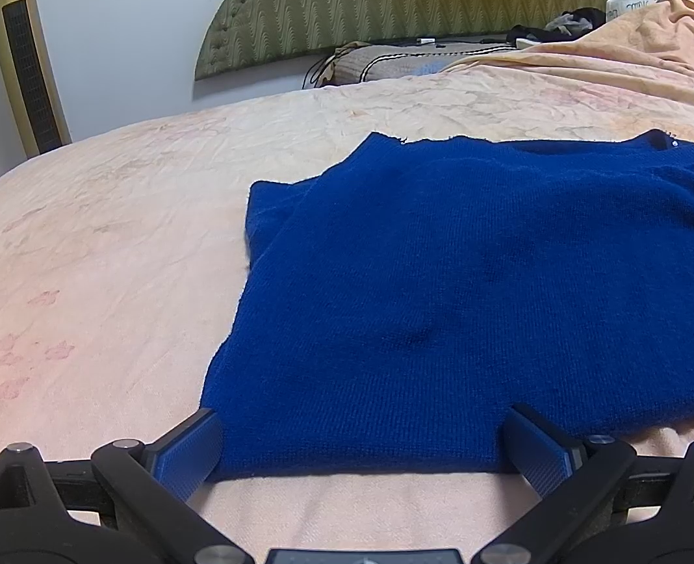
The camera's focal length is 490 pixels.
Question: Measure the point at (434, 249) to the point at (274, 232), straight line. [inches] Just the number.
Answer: 3.6

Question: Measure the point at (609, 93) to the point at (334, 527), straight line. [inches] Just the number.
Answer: 21.4

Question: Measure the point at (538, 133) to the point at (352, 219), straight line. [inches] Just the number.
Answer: 9.2

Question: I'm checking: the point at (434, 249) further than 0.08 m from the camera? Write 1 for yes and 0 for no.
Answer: 1

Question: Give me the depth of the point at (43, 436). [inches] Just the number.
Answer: 6.3

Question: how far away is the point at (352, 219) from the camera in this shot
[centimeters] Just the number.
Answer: 23.4

